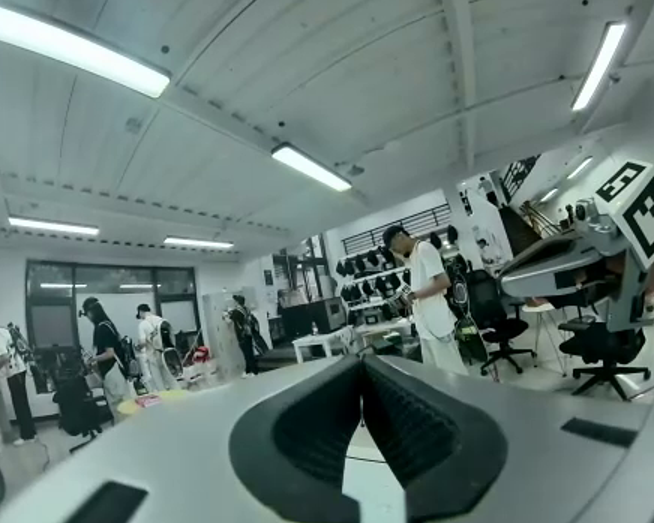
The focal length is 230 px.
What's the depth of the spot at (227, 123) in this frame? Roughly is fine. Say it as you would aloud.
five feet
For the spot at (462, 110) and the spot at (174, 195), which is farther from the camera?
the spot at (174, 195)
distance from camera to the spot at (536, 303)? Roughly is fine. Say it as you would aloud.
five feet
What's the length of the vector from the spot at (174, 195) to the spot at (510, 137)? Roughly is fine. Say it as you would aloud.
sixteen feet
